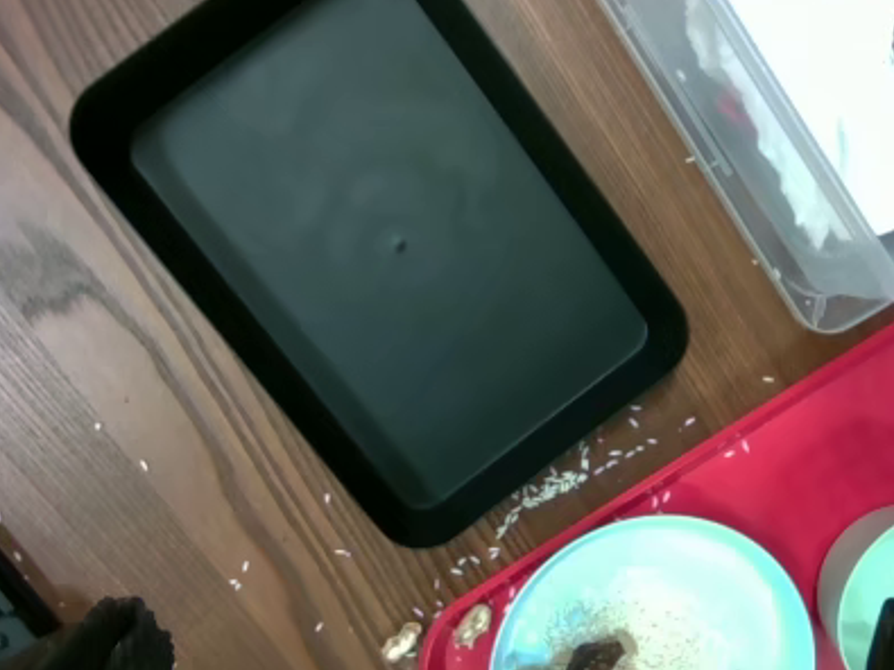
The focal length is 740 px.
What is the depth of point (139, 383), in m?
0.391
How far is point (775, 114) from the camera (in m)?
0.303
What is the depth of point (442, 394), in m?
0.406
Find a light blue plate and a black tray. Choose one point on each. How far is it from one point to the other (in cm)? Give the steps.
Light blue plate: pixel (707, 560), depth ≈ 42.2 cm
Black tray: pixel (324, 152), depth ≈ 38.9 cm
Offset in the image plane ≈ 30.8 cm
Depth offset = 42.2 - 38.9 = 3.3 cm
Total distance = sqrt(offset in the image plane^2 + depth offset^2) = sqrt(30.8^2 + 3.3^2) = 31.0 cm
